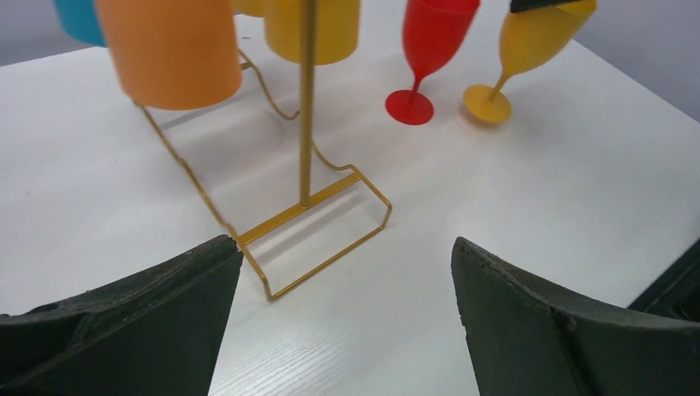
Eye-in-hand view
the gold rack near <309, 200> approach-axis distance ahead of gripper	5.7 in
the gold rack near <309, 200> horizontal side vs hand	Left
